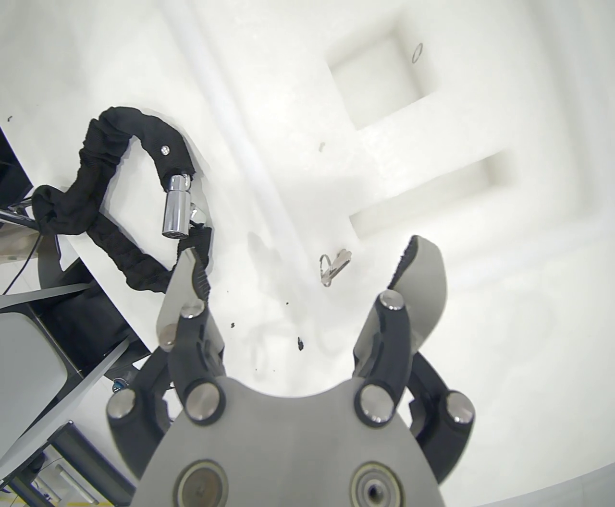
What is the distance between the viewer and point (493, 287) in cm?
17.3

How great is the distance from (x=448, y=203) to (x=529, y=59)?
10.1 centimetres

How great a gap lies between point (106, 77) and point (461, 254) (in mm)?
337

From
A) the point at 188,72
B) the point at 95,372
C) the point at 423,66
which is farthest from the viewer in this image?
the point at 95,372

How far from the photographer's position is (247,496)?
0.139ft

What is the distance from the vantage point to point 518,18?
118 mm

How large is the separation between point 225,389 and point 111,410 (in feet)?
0.133

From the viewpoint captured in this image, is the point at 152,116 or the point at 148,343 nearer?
the point at 152,116

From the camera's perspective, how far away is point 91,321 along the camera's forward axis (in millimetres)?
578

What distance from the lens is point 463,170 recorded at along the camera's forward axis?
5.73 inches

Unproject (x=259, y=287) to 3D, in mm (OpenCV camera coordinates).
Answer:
(-39, 42, 228)

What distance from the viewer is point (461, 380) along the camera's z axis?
0.213 meters

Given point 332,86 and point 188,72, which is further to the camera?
point 188,72

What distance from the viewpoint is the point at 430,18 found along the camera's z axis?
12.7cm

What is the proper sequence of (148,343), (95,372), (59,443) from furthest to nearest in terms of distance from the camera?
(59,443)
(95,372)
(148,343)

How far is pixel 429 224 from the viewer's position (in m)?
0.160

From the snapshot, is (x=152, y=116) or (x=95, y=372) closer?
(x=152, y=116)

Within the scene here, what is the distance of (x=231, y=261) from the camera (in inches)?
8.90

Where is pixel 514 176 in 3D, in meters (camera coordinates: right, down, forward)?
(0.143, -0.045, 0.140)

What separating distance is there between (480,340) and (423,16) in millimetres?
255

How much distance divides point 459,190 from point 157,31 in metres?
0.267

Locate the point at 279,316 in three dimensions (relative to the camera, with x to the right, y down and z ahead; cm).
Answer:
(-1.9, 7.3, 23.3)

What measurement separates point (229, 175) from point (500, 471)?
0.453 meters
